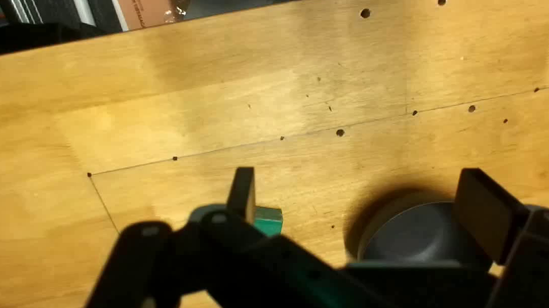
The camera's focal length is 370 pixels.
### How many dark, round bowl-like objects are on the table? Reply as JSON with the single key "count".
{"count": 1}

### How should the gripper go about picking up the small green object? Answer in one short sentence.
Line the fingers up on opposite sides of it and close them gently.

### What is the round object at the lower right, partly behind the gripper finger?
A dark bowl or dish

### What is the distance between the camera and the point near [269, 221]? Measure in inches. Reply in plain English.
The camera is 19.3 inches from the point near [269, 221].

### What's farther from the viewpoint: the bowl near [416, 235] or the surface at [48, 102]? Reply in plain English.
My answer is the bowl near [416, 235].

